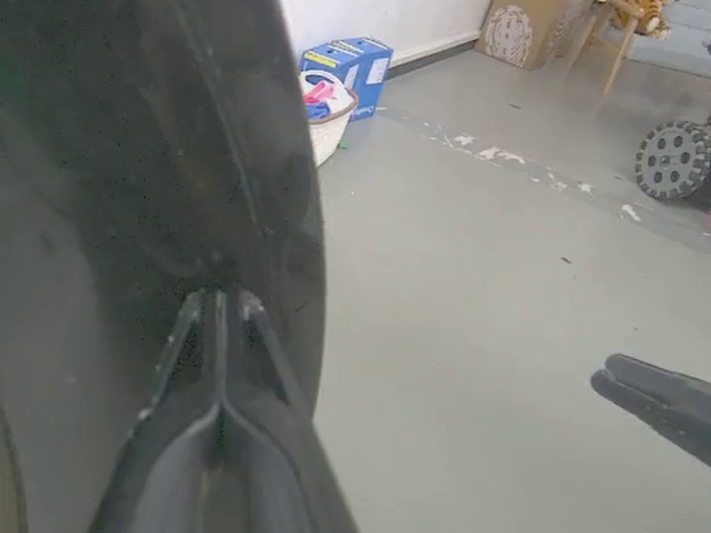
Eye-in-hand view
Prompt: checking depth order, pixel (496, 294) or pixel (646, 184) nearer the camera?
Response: Pixel (496, 294)

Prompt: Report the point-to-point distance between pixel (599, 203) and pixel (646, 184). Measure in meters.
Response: 0.33 meters

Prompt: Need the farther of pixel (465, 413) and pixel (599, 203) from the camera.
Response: Pixel (599, 203)

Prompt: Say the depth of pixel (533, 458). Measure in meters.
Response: 0.93 meters

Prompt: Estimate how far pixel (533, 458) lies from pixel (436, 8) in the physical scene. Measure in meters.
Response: 2.12 meters

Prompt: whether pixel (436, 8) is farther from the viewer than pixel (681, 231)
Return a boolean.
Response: True

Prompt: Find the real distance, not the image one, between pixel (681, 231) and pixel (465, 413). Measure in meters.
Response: 1.16 meters

